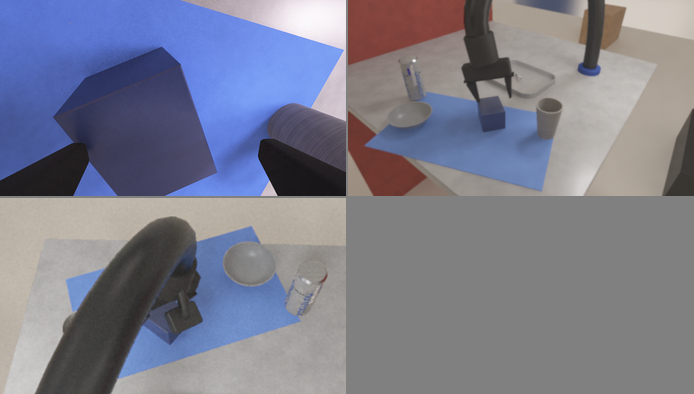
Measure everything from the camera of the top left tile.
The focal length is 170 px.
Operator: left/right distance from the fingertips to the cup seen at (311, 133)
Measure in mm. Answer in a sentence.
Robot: The left/right gap between the gripper fingers and the cup seen at (311, 133) measures 114mm right.
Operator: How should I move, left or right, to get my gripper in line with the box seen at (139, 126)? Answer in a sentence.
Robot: To line up with the box seen at (139, 126), the gripper must shift left.
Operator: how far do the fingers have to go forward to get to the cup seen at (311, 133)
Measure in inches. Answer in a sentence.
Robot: The along-axis distance from the fingertips to the cup seen at (311, 133) works out to 2.1in.
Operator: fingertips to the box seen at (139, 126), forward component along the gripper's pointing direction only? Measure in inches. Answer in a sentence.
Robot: To be level with the box seen at (139, 126), the gripper must still advance 0.3in.
